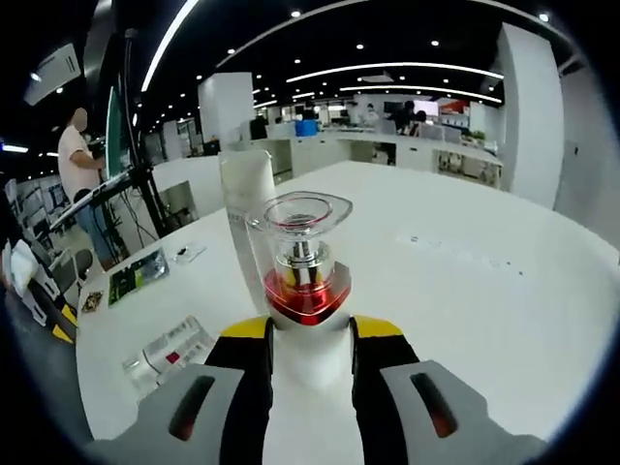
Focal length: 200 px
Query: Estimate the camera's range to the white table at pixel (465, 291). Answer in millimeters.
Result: Approx. 216 millimeters.
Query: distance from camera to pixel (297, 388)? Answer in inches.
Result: Approx. 5.7 inches.
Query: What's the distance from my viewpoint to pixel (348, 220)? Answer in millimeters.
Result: Approx. 422 millimeters.
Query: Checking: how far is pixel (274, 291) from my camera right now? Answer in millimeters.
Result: Approx. 94 millimeters.
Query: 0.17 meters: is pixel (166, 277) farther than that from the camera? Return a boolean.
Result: True
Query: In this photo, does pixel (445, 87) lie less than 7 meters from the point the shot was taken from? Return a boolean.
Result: True
